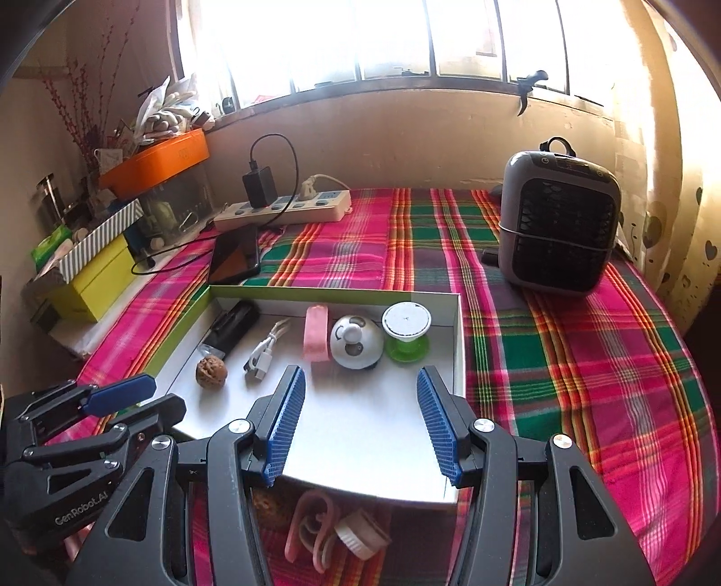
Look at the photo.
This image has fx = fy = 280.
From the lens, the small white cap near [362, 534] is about 10 cm away.
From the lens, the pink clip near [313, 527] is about 11 cm away.
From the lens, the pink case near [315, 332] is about 21 cm away.
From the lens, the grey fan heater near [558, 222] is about 18 cm away.
